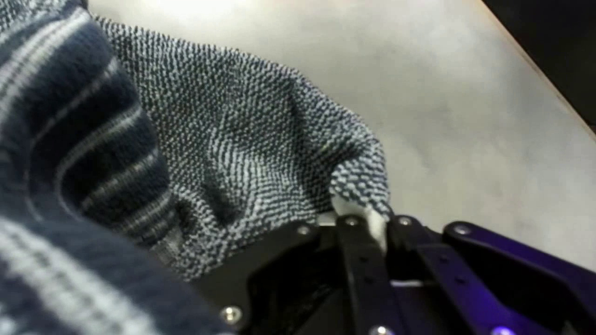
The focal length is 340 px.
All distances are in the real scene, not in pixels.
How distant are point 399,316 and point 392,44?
0.771 feet

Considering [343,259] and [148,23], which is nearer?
[343,259]

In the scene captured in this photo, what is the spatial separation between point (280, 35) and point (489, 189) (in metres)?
0.193

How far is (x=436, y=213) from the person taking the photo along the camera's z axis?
0.242 m

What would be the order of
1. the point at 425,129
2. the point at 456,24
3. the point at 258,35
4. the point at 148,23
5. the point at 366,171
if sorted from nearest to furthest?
1. the point at 366,171
2. the point at 148,23
3. the point at 258,35
4. the point at 425,129
5. the point at 456,24

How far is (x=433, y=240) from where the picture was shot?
0.116 metres

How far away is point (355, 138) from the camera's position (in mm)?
150

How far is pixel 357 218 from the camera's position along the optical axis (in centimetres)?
13.0

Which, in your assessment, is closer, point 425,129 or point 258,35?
point 258,35

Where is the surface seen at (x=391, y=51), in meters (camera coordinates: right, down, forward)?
(0.070, -0.090, 0.262)

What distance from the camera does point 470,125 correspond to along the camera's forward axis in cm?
26.9

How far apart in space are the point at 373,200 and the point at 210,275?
6.7 centimetres

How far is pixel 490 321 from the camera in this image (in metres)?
0.072

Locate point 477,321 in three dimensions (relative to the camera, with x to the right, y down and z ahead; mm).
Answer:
(38, 32, 73)

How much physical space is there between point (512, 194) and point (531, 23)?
0.538 ft

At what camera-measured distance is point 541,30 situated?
12.24 inches

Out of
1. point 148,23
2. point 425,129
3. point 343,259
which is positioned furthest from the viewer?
point 425,129

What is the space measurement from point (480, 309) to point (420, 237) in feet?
0.137

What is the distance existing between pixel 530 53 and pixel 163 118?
0.312m

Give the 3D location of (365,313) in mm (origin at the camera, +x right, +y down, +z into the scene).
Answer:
(14, 31, 74)

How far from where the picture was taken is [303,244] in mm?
112

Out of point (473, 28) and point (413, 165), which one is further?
point (473, 28)

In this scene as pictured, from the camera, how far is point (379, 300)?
79 millimetres
